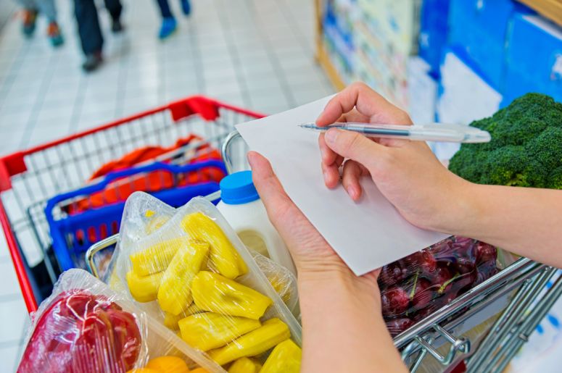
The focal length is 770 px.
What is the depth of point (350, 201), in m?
0.63
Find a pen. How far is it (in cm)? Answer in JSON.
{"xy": [412, 132], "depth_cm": 60.2}
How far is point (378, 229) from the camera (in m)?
0.61
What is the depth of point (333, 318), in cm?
55.7
